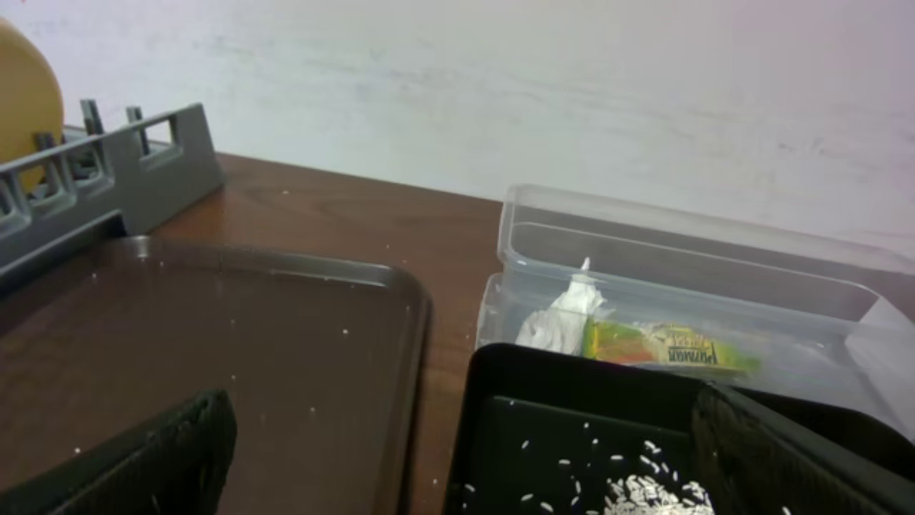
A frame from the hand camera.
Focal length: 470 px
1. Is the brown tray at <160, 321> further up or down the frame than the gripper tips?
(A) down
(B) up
(B) up
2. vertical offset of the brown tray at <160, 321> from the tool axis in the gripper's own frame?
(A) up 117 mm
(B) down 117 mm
(B) down 117 mm
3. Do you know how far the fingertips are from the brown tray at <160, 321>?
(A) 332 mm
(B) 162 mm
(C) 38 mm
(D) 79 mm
(A) 332 mm
